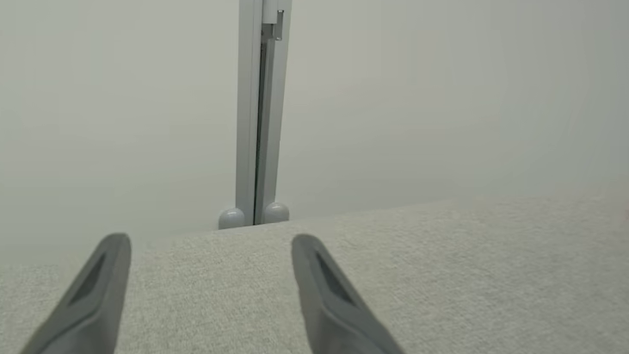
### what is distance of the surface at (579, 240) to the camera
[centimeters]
approximately 31.2 centimeters

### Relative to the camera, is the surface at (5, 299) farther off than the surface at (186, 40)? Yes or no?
no

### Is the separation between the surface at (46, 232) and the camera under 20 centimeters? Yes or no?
no

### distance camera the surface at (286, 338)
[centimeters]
approximately 18.3 centimeters

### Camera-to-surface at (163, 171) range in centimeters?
approximately 52.5 centimeters

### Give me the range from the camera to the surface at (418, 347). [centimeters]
approximately 18.9 centimeters

